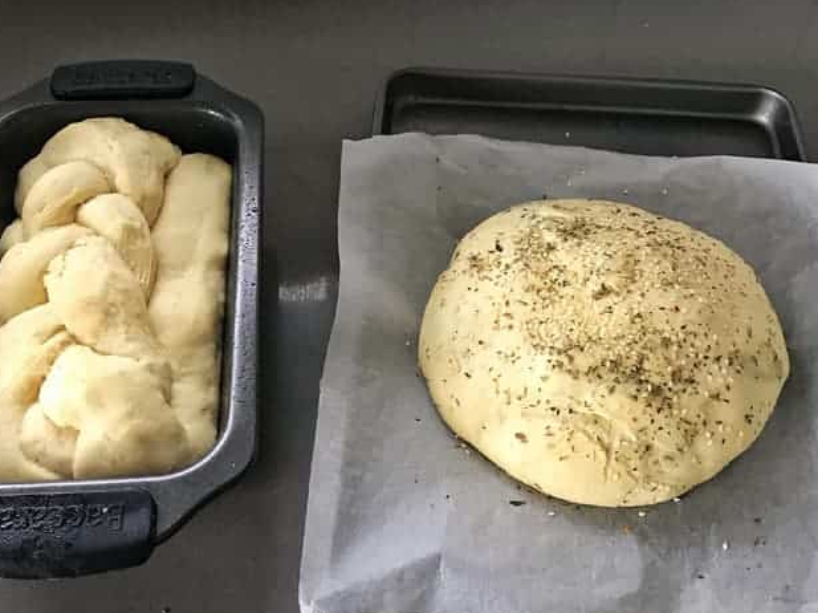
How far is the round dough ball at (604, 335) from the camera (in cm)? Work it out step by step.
Opposite edges: (418, 360), (790, 360)
True size ≈ 24.9 cm
Apparent size = 790 - 418 = 372 px
Focal length ≈ 1000 px
Depth = focal length × true size / apparent size = 1000 × 24.9 / 372 = 66.9 cm
